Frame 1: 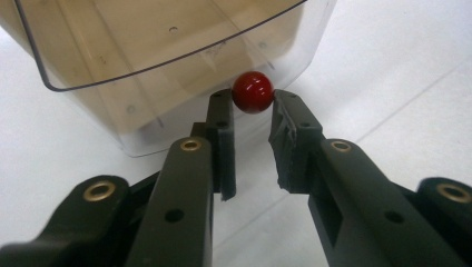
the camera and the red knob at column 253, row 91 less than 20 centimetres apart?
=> yes
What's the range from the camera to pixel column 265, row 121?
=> 15.7 centimetres
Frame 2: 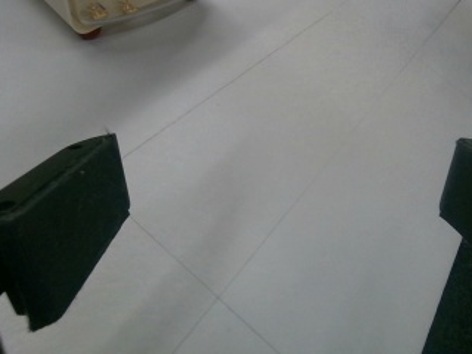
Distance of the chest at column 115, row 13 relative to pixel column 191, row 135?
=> 9.6 centimetres
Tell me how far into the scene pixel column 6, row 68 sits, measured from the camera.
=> 20.2 centimetres
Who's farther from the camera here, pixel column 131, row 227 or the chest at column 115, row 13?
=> the chest at column 115, row 13
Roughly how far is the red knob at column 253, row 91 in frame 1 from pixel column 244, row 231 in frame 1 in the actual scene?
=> 7.3 centimetres
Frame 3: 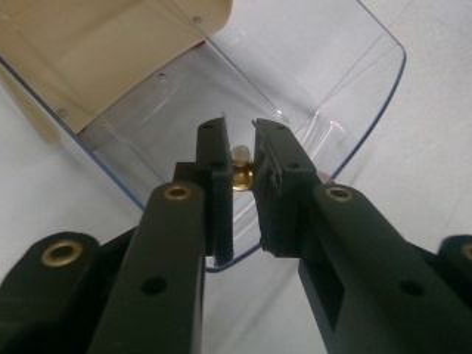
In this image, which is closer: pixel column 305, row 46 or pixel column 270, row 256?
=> pixel column 270, row 256
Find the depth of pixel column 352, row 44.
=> 21.6 centimetres
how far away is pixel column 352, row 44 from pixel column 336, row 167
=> 9.4 centimetres
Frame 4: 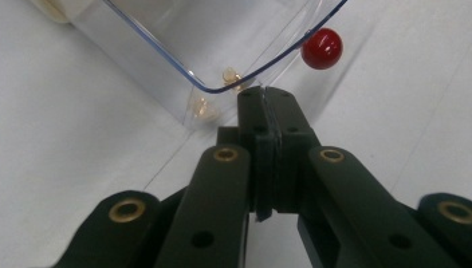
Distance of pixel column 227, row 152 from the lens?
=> 8.3 centimetres
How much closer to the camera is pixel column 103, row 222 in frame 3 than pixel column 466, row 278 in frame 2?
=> 5.0 centimetres
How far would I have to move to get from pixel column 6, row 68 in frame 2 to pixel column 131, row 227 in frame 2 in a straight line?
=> 12.7 centimetres
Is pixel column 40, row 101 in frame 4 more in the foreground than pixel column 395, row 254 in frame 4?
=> no
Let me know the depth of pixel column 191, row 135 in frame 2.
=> 20.7 centimetres
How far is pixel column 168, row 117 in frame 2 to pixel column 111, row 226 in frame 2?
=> 13.7 centimetres
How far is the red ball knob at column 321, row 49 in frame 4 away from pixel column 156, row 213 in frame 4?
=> 9.5 centimetres
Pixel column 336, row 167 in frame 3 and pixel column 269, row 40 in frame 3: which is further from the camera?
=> pixel column 269, row 40 in frame 3
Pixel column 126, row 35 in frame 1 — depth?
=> 16.6 centimetres
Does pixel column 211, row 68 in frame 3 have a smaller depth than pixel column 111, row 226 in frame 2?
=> no
